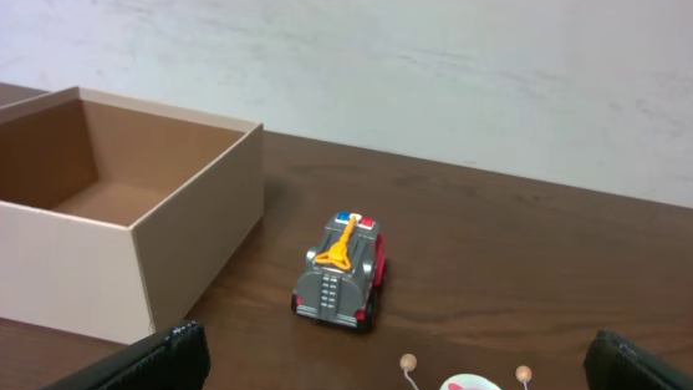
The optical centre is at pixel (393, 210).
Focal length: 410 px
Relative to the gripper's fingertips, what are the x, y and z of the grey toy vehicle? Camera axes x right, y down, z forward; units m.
(-0.037, 0.021, 0.180)

